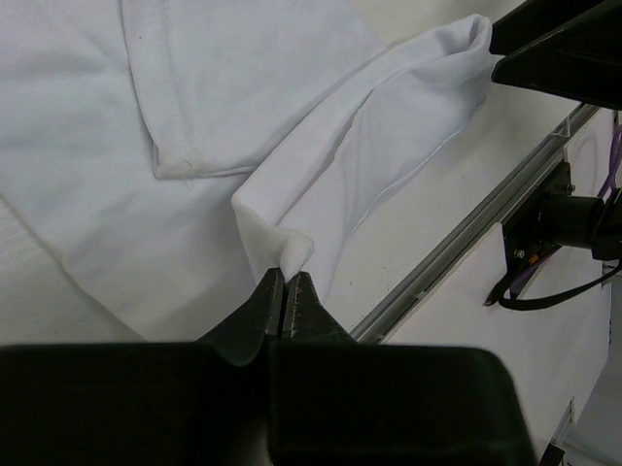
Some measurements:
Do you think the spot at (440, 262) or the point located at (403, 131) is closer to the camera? point located at (403, 131)
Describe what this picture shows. A dark gripper pinches a piece of pale fabric on a light surface, with another dark gripper at the upper right and some cables and equipment beyond the table's edge.
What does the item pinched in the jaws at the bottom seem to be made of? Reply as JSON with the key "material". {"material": "fabric"}
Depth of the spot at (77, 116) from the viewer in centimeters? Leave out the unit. 16.2
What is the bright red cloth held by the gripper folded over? The cloth is white, not red.
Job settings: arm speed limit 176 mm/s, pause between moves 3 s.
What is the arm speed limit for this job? 176 mm/s
